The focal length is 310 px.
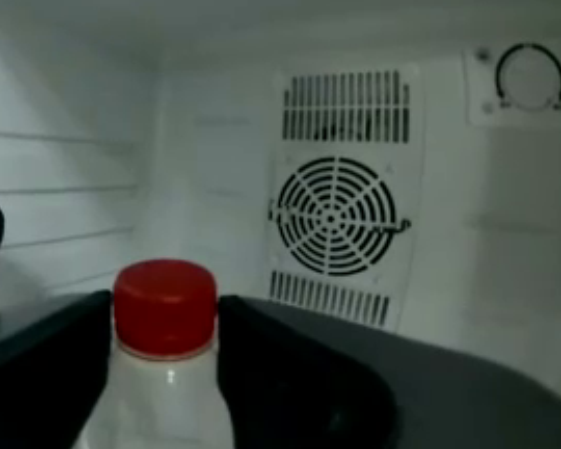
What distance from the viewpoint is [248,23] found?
18.9cm

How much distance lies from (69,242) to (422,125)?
0.887 ft

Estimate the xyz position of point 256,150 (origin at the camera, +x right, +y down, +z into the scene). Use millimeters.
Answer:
(-17, -57, 243)

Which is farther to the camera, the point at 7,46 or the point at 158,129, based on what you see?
the point at 158,129

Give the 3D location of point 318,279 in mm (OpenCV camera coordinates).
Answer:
(28, 40, 239)

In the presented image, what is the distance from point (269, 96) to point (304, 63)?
1.45 inches

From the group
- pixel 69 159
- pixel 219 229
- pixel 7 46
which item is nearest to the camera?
pixel 7 46

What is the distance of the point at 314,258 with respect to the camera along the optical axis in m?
0.235

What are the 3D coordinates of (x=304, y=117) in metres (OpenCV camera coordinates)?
(0.020, -0.076, 0.224)

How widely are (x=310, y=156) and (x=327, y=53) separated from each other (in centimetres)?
7.6

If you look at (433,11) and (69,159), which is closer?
(433,11)

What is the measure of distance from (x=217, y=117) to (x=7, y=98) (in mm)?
167

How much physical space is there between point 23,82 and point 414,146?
0.874 feet

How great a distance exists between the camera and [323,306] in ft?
0.801

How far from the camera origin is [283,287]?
10.05 inches

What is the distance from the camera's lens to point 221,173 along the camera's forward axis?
0.843 ft

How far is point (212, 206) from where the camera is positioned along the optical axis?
26.7 cm

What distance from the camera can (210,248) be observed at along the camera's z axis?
27.5 centimetres

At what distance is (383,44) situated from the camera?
0.193 meters

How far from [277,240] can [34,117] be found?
0.664 ft

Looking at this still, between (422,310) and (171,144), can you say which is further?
(171,144)

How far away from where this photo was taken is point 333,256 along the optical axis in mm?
229

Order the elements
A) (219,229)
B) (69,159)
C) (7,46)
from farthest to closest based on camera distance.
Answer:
(219,229), (69,159), (7,46)
